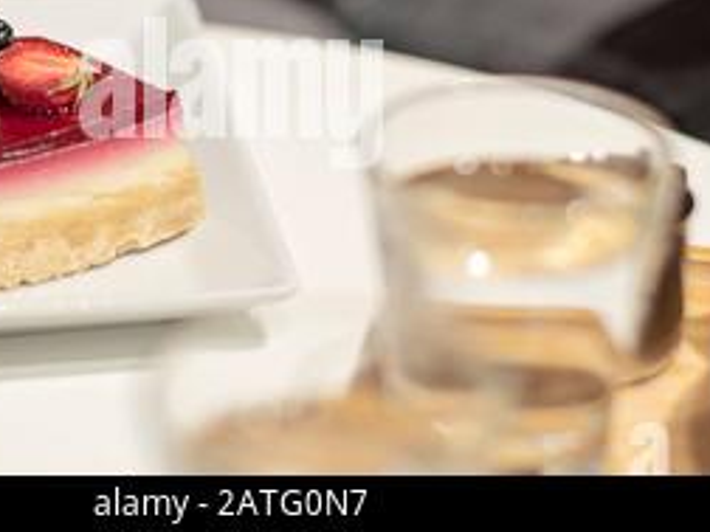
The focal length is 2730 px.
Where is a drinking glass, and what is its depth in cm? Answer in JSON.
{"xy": [525, 260], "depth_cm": 58.5}
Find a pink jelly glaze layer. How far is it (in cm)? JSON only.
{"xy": [15, 133], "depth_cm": 68.4}
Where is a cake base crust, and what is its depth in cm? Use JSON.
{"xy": [35, 235], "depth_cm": 67.9}
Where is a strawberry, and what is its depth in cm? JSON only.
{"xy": [43, 74], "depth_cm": 68.9}
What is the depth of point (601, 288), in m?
0.588
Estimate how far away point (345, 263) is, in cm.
69.8
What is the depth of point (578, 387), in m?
0.577
